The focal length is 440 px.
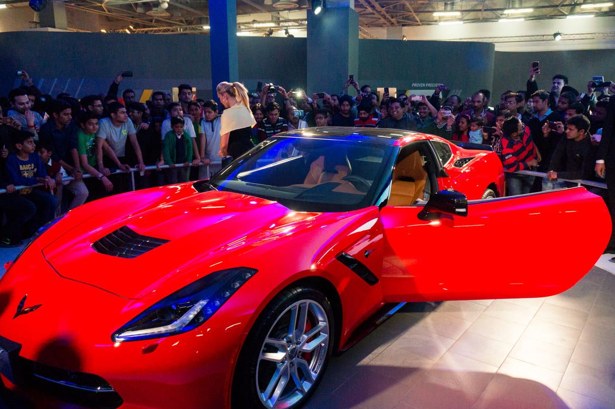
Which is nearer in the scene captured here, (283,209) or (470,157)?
(283,209)

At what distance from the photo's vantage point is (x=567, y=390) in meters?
2.55

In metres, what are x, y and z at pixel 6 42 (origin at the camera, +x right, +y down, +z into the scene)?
(-10.39, -5.59, 15.02)

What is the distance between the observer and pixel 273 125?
709 centimetres

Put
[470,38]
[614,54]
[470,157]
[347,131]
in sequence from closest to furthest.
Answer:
[347,131] → [470,157] → [614,54] → [470,38]

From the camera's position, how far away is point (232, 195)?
9.56 feet

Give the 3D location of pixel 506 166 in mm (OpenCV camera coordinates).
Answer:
(2689, -516, 5890)

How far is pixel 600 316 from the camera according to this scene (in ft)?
11.4

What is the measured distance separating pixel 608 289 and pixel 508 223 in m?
2.01

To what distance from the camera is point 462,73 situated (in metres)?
18.7

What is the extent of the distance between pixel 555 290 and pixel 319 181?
172 centimetres

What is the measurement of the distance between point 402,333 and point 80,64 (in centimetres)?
1564

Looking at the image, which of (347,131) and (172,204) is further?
(347,131)

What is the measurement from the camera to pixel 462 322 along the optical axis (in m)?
3.31

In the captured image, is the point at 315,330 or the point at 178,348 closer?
the point at 178,348

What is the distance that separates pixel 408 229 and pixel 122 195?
210cm

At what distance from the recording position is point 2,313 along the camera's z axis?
6.67ft

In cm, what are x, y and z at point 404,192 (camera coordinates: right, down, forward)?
(83, -10, 375)

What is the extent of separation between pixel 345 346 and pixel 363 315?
0.21m

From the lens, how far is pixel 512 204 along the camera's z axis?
287cm

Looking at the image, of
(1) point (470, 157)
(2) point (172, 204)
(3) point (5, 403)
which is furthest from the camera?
(1) point (470, 157)

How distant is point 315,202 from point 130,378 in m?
1.42

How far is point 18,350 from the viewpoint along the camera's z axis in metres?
1.82
